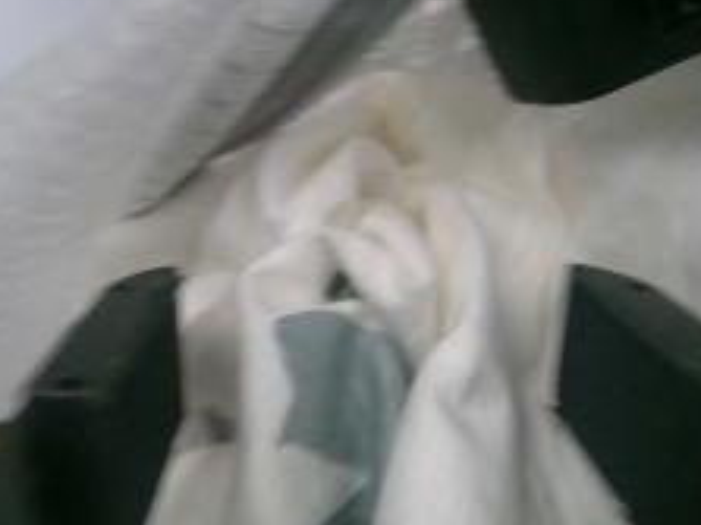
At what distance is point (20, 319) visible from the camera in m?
0.187

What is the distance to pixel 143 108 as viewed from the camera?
0.237m

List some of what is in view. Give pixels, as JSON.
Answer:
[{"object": "bunched cream cloth", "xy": [451, 356]}]

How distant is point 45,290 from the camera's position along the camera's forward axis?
19.3cm

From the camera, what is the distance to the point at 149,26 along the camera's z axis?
0.267 metres

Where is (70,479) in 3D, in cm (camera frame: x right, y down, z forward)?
(-2.8, 2.2, 6.5)

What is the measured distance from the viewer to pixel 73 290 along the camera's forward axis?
0.629 ft

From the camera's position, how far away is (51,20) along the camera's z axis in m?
0.276

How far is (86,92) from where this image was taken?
0.806 ft

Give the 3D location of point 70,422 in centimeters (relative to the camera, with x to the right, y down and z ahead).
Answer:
(-2.8, 1.6, 6.5)

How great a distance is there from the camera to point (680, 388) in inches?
2.88
